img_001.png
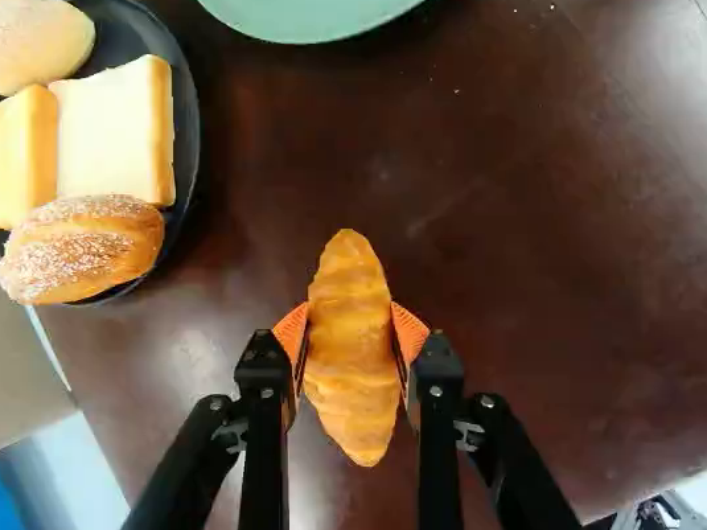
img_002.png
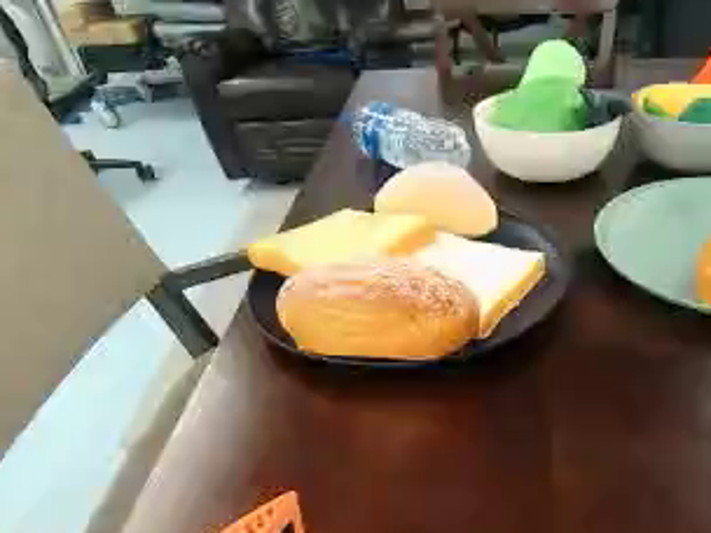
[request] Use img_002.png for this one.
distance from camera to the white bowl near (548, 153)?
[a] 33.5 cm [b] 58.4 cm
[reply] [b]
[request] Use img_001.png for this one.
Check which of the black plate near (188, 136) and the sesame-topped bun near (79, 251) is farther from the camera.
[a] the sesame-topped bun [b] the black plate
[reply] [b]
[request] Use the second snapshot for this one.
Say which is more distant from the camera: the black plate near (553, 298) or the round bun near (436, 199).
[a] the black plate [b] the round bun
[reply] [b]
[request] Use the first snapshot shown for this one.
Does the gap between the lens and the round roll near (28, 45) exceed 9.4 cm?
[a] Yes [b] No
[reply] [a]
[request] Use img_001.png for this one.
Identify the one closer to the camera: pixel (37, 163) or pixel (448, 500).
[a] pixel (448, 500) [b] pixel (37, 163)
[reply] [a]
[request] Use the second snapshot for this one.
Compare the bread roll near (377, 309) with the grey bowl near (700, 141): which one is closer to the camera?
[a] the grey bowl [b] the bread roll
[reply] [b]
